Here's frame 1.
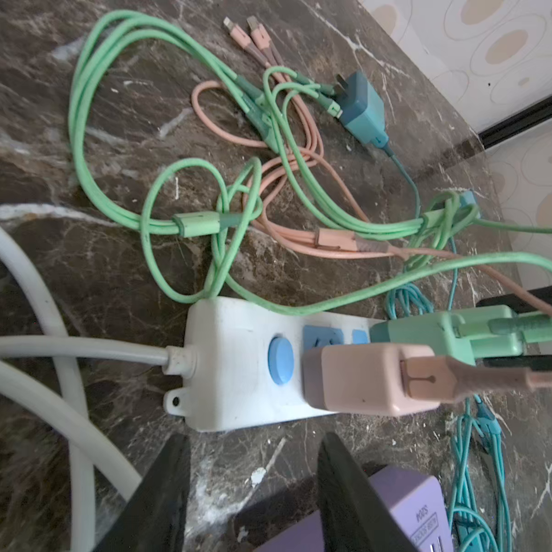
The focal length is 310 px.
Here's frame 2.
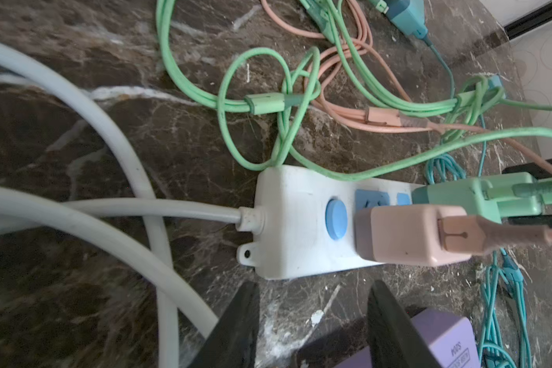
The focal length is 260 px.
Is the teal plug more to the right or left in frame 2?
right
